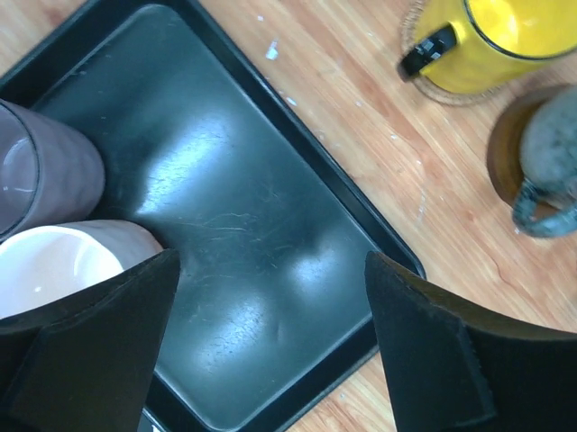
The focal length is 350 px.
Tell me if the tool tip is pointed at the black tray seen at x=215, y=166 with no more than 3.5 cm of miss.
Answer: no
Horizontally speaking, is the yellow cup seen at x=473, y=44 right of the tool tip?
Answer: yes
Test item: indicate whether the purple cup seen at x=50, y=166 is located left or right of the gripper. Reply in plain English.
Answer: The purple cup seen at x=50, y=166 lies to the gripper's left.
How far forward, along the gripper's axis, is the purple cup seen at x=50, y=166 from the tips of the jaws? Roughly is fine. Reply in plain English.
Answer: The along-axis distance from the fingertips to the purple cup seen at x=50, y=166 works out to 7 cm.
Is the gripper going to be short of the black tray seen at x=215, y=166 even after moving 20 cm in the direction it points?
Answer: no
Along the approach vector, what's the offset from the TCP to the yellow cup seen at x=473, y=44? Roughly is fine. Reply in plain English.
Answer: To be level with the yellow cup seen at x=473, y=44, the gripper must still advance 12 cm.
